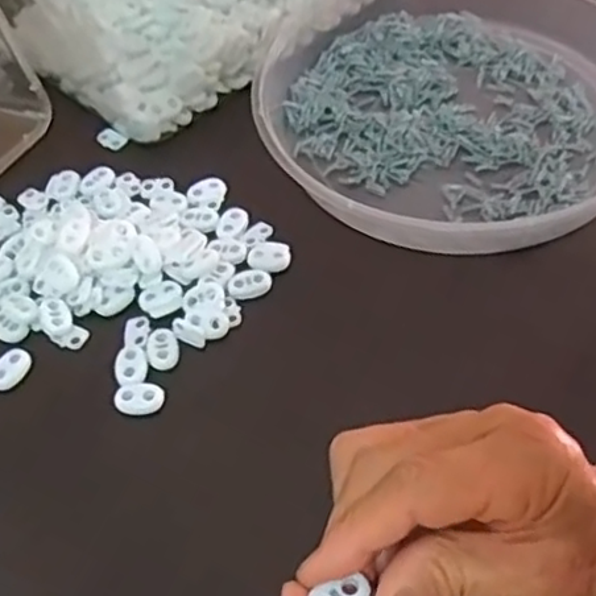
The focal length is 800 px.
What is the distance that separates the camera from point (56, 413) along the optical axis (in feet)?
1.250

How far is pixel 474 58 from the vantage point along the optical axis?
1.682 ft

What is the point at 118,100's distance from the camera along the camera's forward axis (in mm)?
481

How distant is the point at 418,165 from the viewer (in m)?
0.458

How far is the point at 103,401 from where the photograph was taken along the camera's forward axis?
0.382 meters

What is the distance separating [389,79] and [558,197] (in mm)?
140

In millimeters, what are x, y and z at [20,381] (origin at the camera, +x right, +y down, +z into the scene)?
(-134, 41, 393)

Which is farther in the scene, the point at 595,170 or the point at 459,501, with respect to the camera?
the point at 595,170

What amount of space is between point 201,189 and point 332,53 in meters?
0.140

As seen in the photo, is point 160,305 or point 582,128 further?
point 582,128

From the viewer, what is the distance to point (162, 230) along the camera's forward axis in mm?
435

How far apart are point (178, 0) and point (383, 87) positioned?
13.8 centimetres

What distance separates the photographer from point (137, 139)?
0.494 m

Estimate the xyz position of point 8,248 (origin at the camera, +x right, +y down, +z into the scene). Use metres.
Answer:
(-0.155, -0.026, 0.437)

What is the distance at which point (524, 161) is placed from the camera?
45.2 centimetres

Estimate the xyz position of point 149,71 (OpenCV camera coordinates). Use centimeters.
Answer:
(-9.0, -13.8, 49.5)

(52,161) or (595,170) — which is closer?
(595,170)

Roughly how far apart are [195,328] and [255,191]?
99 mm

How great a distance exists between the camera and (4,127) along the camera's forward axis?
50.8cm

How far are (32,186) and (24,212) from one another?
22 millimetres

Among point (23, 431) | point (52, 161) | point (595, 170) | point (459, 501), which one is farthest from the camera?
point (52, 161)

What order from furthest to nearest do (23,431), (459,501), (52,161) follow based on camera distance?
(52,161) → (23,431) → (459,501)
